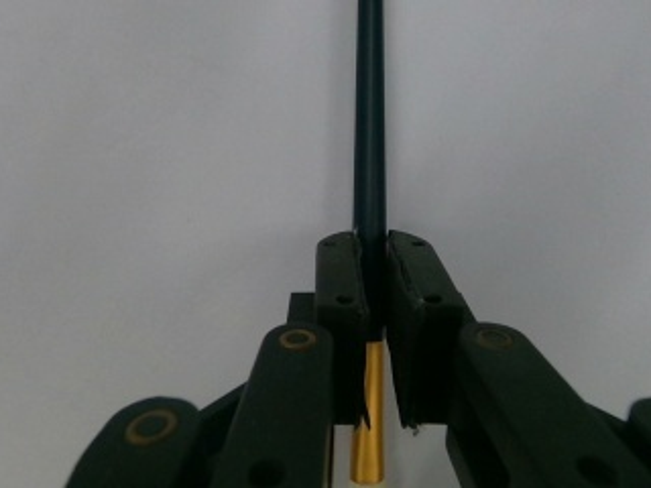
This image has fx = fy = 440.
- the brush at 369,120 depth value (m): 0.11
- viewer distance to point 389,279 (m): 0.09
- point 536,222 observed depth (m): 0.11
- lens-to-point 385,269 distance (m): 0.09
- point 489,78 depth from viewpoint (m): 0.11
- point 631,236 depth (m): 0.11
